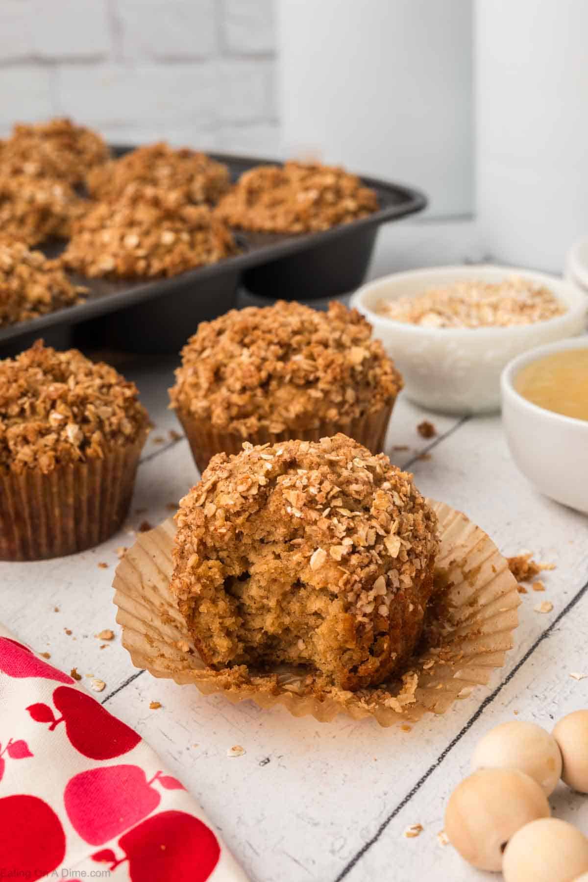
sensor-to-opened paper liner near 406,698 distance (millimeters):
421
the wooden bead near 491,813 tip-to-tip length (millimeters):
24
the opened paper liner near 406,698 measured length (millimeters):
111
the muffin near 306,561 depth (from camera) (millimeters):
428
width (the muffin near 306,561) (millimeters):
71
